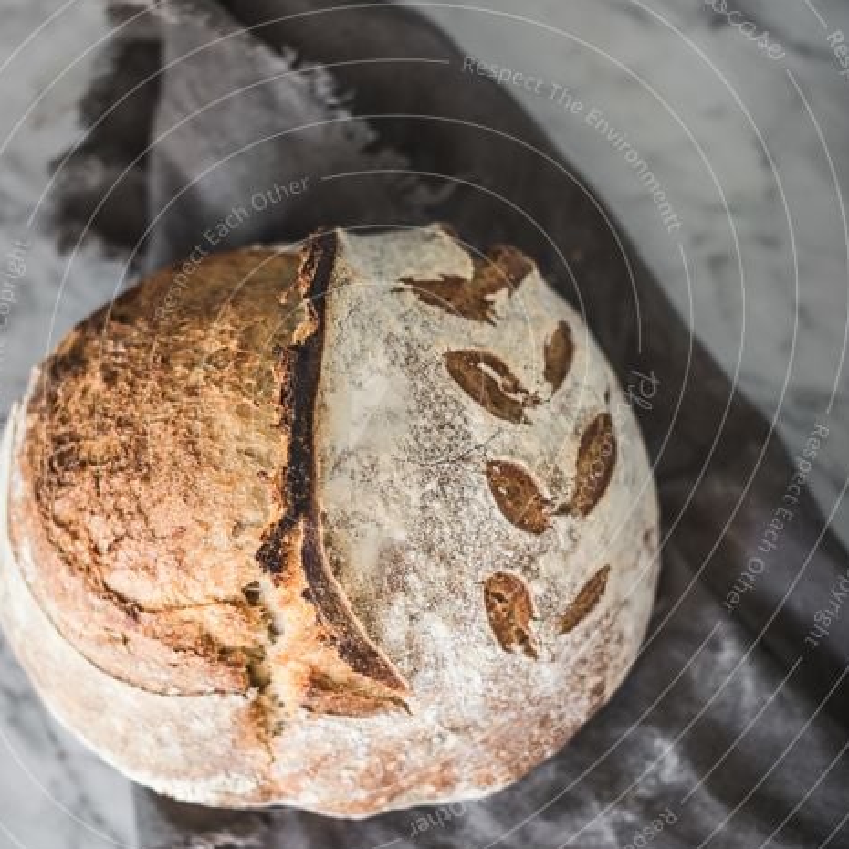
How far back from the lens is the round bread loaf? Along the camera's viewing axis, the round bread loaf is 45.9 cm out.
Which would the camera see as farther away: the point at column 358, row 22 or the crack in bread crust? Between the crack in bread crust and the point at column 358, row 22, the one that lies farther from the camera is the point at column 358, row 22.
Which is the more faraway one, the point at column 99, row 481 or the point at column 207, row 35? Of the point at column 99, row 481 and the point at column 207, row 35, the one sitting further away is the point at column 207, row 35.
